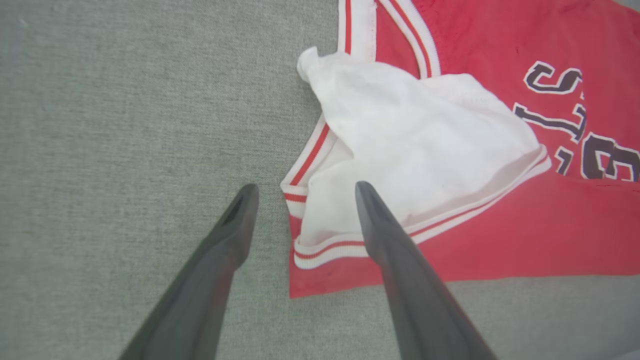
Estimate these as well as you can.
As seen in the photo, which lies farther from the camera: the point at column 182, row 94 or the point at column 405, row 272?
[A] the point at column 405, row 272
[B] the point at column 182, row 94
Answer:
B
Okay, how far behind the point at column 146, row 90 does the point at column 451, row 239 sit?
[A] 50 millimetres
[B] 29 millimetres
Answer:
B
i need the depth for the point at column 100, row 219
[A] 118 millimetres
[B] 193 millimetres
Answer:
A
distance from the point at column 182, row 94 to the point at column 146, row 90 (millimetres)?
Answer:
18 millimetres
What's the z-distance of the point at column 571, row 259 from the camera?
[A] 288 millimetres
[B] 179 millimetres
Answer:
B
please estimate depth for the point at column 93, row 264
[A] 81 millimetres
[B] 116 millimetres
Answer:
B
